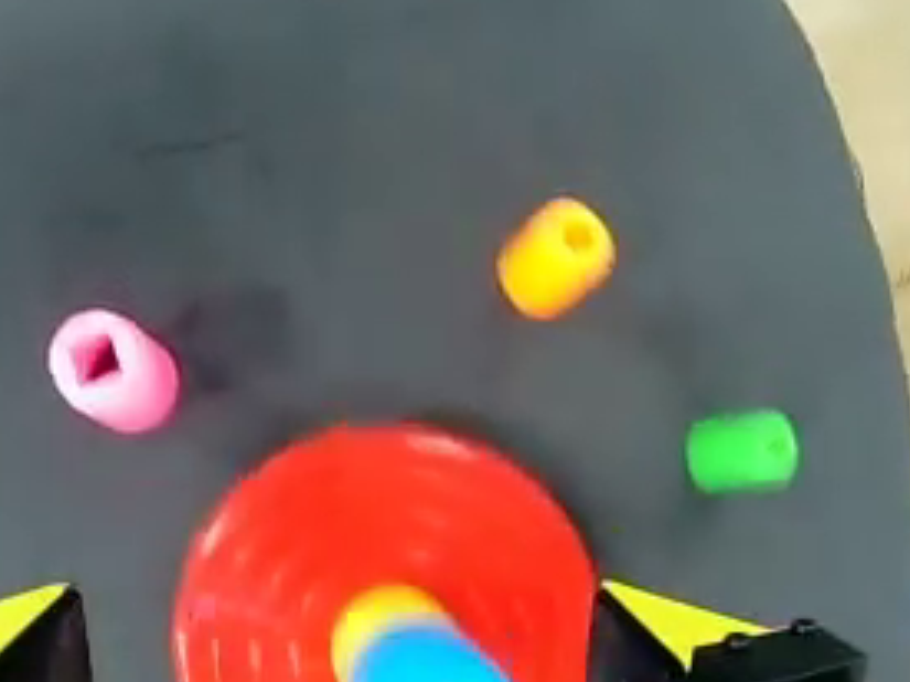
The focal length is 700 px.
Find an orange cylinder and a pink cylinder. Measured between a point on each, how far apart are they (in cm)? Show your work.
Orange cylinder: pixel (557, 256), depth ~ 25.3 cm
Pink cylinder: pixel (110, 365), depth ~ 24.2 cm
Offset across the image ~ 16.9 cm
Depth offset = 25.3 - 24.2 = 1.1 cm
Distance = sqrt(offset across the image**2 + depth offset**2) = sqrt(16.9**2 + 1.1**2) = 16.9 cm
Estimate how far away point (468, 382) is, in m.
0.29
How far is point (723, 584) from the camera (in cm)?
28.0
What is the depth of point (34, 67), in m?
0.31
